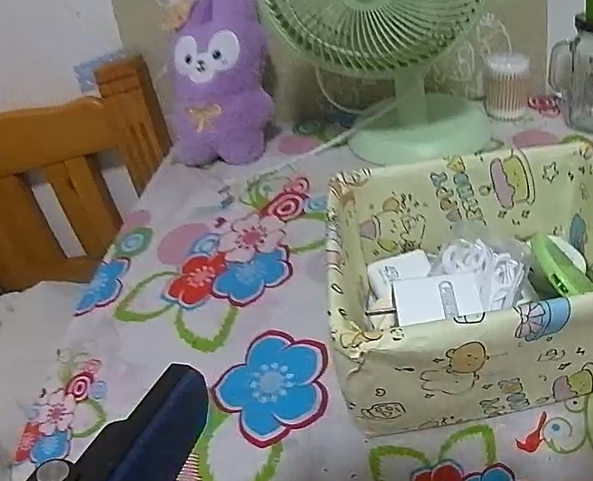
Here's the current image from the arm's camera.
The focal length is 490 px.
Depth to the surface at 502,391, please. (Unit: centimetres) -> 24.3 centimetres
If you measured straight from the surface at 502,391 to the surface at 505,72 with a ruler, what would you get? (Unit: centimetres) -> 43.5 centimetres
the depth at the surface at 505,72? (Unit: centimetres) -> 53.5 centimetres
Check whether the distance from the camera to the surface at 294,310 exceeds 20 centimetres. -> yes
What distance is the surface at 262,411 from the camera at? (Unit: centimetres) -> 31.8 centimetres
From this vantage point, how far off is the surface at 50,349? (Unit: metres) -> 0.503 metres
